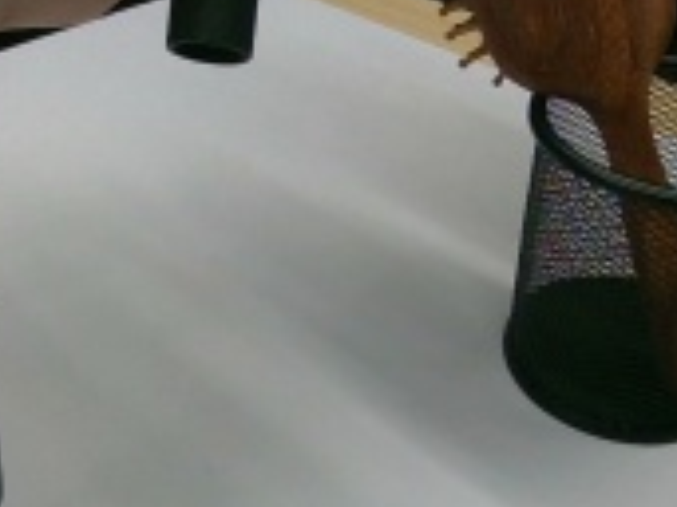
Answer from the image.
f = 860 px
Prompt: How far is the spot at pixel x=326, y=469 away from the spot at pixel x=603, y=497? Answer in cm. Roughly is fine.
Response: The vector from the spot at pixel x=326, y=469 to the spot at pixel x=603, y=497 has a length of 9cm.

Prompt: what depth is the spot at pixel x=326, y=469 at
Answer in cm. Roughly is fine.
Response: Measured from the camera, the spot at pixel x=326, y=469 is 27cm away.

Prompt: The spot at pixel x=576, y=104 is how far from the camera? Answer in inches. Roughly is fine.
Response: Seen from the camera, the spot at pixel x=576, y=104 lies at a depth of 11in.

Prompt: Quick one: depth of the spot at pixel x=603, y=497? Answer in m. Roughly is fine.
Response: From the viewpoint of this photo, the spot at pixel x=603, y=497 is 0.26m away.

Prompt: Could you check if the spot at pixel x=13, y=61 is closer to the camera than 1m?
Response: Yes

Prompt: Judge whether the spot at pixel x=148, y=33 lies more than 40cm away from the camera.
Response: Yes

